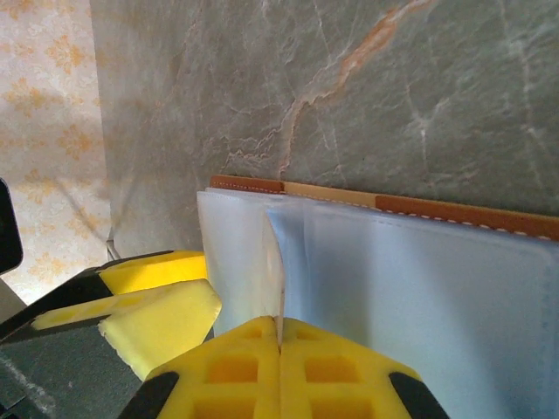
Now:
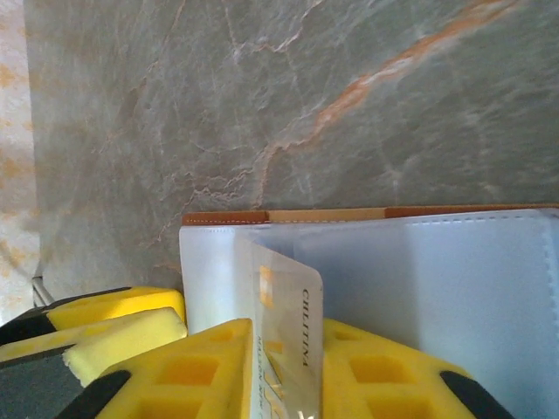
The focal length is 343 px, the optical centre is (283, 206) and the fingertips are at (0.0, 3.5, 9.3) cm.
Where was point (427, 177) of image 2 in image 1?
[459, 123]
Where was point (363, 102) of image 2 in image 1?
[391, 42]
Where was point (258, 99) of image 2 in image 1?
[285, 51]
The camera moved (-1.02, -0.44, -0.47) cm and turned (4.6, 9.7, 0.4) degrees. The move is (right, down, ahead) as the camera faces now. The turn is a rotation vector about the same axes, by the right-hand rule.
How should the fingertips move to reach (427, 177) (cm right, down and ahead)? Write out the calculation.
Match in image 1: (459, 123)
Lens distortion: small
With the camera's turn undone = (459, 123) rotated by (-4.6, -9.7, -0.4) degrees = (388, 155)
Parallax in x = 388 − 427 = -39 px
Pixels from centre = 388 − 283 = 105 px
Depth = (focal length × move right − pixels from centre × move ahead) ÷ parallax = (343 × (-1.02) − 105 × (-0.47)) ÷ (-39) = (-349.86 − (-49.35)) ÷ (-39) = -300.51 ÷ (-39) = 7.7 cm
Right of the camera = (x − centre x) × depth ÷ focal length = (427 − 283) × 7.7 ÷ 343 = 3.2 cm
Down from the camera = (y − centre y) × depth ÷ focal length = (177 − 206) × 7.7 ÷ 343 = -0.7 cm
Offset = (right, down, depth) − fingertips = (3.2, -0.7, 7.7) − (0.0, 3.5, 9.3) = (3.2, -4.2, -1.6) cm
Between the fingers? no
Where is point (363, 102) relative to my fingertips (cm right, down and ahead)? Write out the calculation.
Match in image 1: (391, 42)
Lens distortion: small
With the camera's turn undone = (391, 42) rotated by (-4.6, -9.7, -0.4) degrees = (326, 79)
Parallax in x = 326 − 363 = -37 px
Pixels from centre = 326 − 283 = 43 px
Depth = (focal length × move right − pixels from centre × move ahead) ÷ parallax = (343 × (-1.02) − 43 × (-0.47)) ÷ (-37) = (-349.86 − (-20.21)) ÷ (-37) = -329.65 ÷ (-37) = 8.9 cm
Right of the camera = (x − centre x) × depth ÷ focal length = (363 − 283) × 8.9 ÷ 343 = 2.1 cm
Down from the camera = (y − centre y) × depth ÷ focal length = (102 − 206) × 8.9 ÷ 343 = -2.7 cm
Offset = (right, down, depth) − fingertips = (2.1, -2.7, 8.9) − (0.0, 3.5, 9.3) = (2.1, -6.2, -0.4) cm
Between the fingers? no
